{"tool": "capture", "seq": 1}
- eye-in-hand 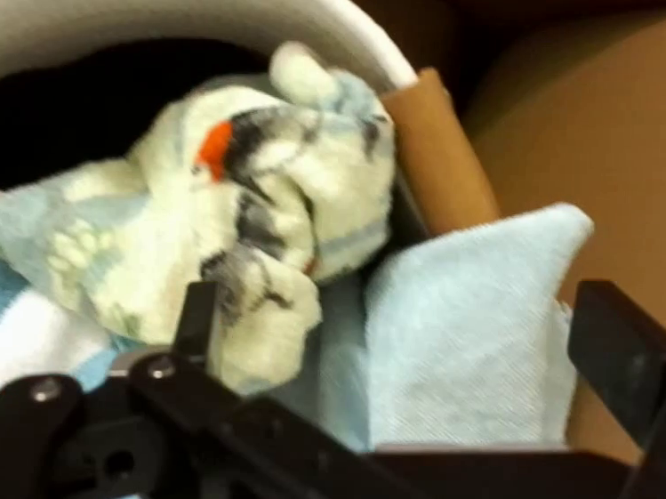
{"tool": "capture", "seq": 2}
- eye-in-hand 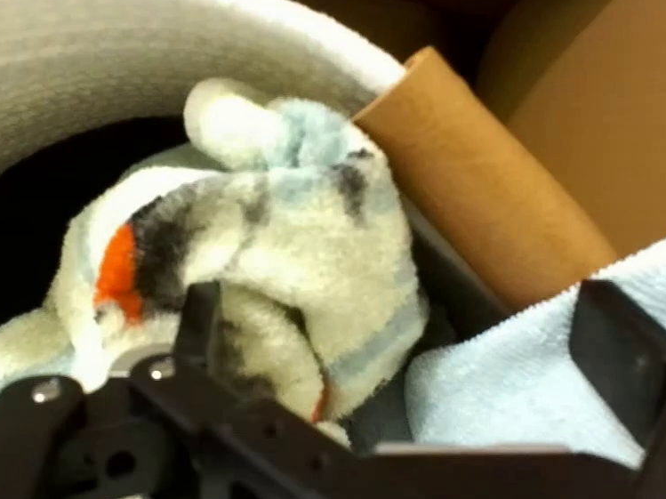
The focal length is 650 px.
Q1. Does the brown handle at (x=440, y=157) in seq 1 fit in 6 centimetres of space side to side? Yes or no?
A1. yes

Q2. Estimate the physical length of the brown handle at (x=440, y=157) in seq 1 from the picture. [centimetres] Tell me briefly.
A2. Approximately 6.0 centimetres.

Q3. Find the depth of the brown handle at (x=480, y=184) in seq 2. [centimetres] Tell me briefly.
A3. 15.3 centimetres or so.

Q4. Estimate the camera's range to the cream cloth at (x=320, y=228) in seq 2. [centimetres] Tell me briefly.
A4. The depth is 15.3 centimetres.

